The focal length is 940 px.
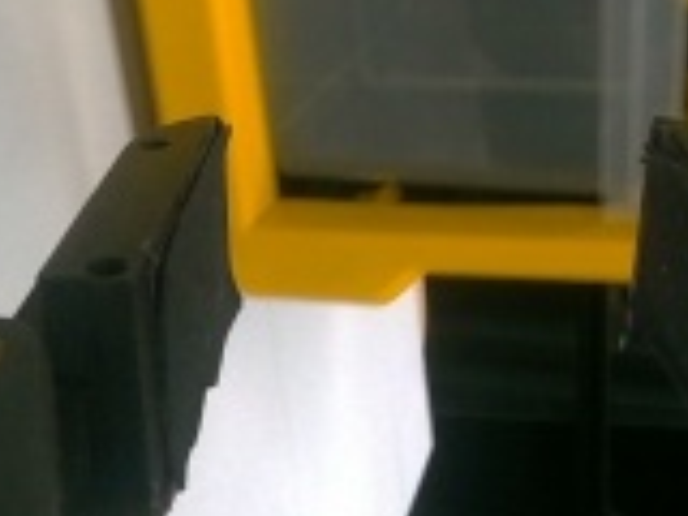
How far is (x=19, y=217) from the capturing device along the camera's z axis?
0.157m

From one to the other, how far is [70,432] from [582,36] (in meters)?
0.110

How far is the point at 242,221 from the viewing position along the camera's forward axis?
0.600 ft

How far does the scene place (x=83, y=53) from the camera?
16.9 cm

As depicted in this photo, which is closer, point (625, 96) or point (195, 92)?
point (625, 96)

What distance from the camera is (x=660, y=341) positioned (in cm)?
10.5

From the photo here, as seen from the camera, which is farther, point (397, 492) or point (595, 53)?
point (397, 492)

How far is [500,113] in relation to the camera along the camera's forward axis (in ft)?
0.548

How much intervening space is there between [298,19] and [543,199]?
0.186 feet

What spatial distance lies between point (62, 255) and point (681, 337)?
63 mm

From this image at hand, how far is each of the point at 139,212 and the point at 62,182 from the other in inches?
3.38

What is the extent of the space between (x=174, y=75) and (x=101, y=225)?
0.311ft

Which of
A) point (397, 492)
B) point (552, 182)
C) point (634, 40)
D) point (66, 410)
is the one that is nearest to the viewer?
point (66, 410)

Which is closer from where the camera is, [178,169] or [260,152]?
[178,169]

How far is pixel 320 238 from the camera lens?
0.594ft

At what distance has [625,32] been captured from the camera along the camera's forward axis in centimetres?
14.5

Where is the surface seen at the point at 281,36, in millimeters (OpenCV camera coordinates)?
(-12, -42, 175)

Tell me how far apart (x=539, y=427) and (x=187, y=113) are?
109.1 centimetres

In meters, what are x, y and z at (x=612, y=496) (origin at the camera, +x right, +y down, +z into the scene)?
(0.321, 0.283, 1.139)

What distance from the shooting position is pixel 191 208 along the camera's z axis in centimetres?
9.1

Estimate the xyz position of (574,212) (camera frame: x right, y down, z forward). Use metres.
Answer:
(0.042, -0.008, 0.171)

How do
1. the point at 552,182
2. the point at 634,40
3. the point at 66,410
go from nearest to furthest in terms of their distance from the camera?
the point at 66,410 < the point at 634,40 < the point at 552,182

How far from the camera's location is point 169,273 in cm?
8.4
